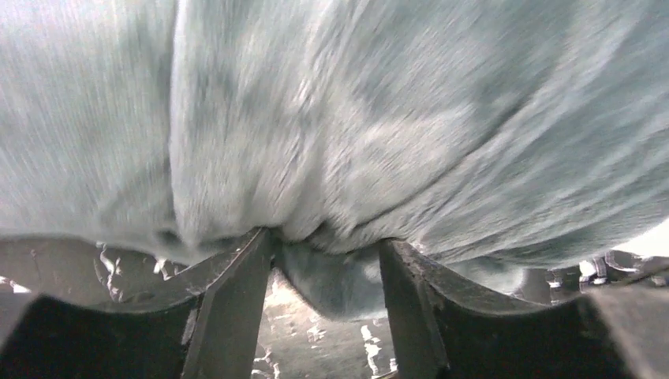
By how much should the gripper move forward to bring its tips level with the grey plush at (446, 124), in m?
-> 0.011 metres
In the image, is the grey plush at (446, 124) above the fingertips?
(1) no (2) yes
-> (2) yes
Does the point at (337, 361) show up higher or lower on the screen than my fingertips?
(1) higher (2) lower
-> (2) lower
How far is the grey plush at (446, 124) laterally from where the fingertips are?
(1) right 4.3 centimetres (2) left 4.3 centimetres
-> (1) right 4.3 centimetres
